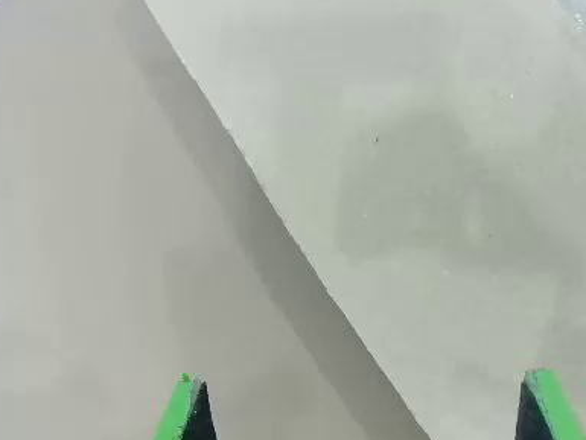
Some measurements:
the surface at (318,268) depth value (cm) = 21.4
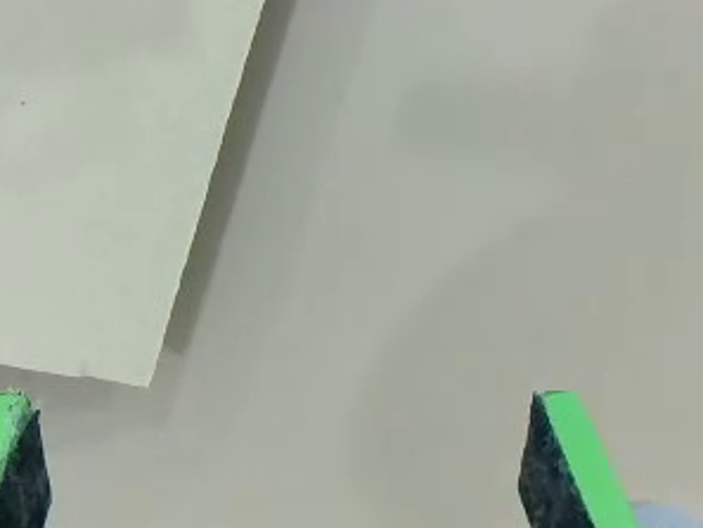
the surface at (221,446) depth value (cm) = 38.7
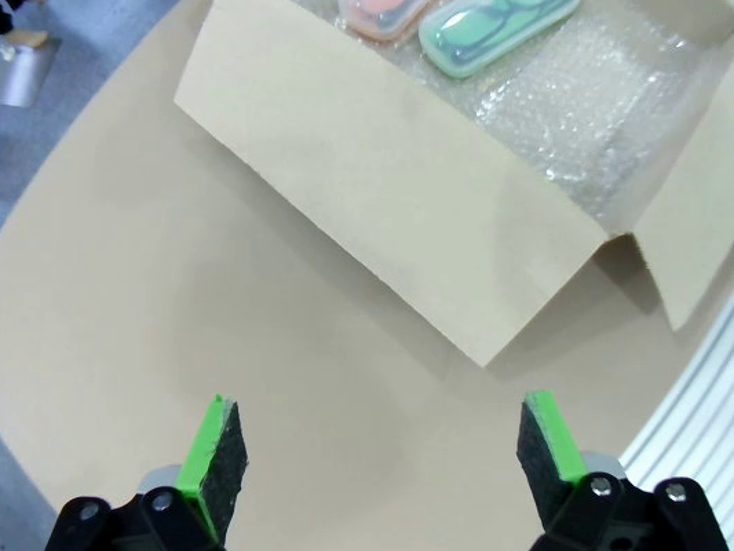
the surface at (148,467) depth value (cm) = 39.9
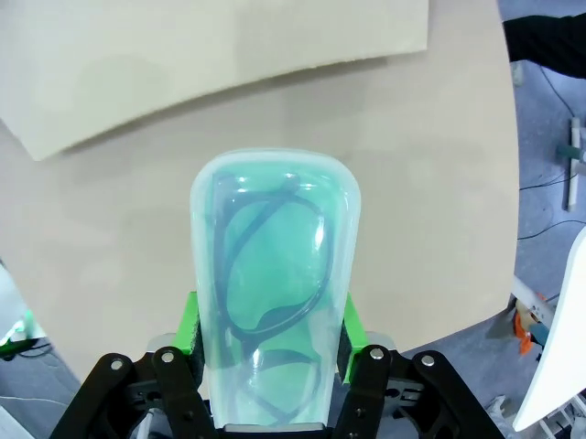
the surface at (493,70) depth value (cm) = 25.7
